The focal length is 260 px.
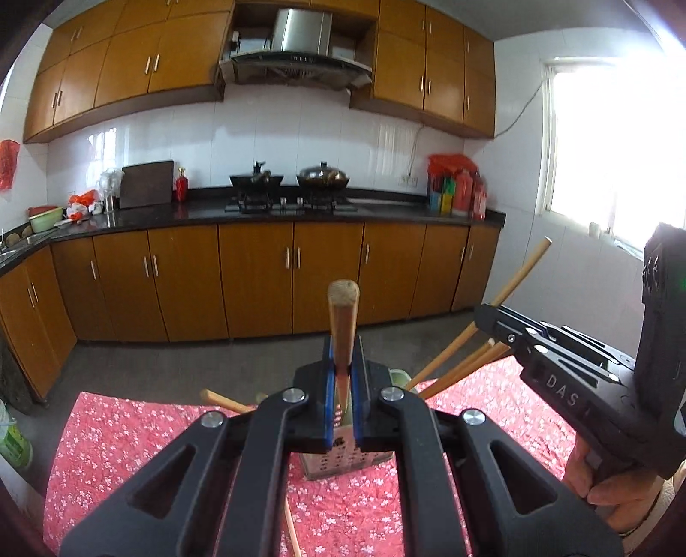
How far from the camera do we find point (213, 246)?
1167 mm

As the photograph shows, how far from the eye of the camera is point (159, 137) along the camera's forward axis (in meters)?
1.25

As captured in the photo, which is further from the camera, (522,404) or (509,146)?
(509,146)

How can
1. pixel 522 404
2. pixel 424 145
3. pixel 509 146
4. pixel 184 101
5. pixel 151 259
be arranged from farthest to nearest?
pixel 424 145, pixel 509 146, pixel 184 101, pixel 151 259, pixel 522 404

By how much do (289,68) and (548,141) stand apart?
69.44 inches

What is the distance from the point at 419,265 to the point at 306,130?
1.19 metres

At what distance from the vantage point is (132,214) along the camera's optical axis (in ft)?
3.75

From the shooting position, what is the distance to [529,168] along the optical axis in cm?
140.8

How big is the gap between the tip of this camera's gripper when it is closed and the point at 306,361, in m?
1.35

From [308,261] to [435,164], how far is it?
4.353ft

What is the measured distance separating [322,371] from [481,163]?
7.695ft

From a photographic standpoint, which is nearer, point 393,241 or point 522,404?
point 522,404

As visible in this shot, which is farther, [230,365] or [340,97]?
[340,97]

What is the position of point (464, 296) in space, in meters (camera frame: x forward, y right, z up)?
(1.881, 0.949, -0.126)

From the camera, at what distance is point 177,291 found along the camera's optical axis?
118.4cm

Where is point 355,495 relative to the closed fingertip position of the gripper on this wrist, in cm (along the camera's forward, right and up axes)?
(12.8, 1.7, -24.7)

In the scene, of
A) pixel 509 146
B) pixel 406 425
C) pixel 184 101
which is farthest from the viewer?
pixel 509 146

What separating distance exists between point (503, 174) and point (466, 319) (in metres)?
1.21

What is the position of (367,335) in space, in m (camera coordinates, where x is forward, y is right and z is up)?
(1.674, 0.162, -0.360)

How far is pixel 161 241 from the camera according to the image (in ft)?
3.47

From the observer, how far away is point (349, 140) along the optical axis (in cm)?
169.6

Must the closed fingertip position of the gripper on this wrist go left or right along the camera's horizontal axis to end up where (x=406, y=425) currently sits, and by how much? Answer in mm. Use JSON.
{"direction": "right", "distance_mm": 18}

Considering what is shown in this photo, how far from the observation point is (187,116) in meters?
1.27

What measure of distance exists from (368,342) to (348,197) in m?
1.04

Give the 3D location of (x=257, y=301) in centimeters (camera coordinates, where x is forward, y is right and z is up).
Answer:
(136.9, -45.4, -11.8)

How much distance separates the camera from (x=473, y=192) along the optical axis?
172.8cm

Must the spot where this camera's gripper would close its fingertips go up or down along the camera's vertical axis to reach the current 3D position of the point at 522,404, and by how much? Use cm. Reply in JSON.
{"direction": "down", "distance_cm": 22.3}
